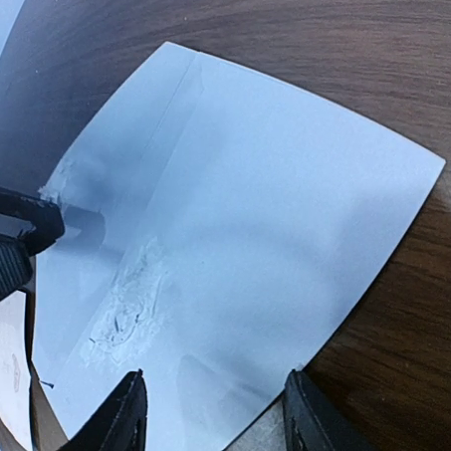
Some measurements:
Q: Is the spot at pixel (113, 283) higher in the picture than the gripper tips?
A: Yes.
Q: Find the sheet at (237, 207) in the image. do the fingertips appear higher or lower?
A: The fingertips are lower in the image.
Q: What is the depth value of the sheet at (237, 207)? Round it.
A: 12 centimeters.
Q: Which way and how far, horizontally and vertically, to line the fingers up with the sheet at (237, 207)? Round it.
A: Right 1 centimeter; up 4 centimeters.
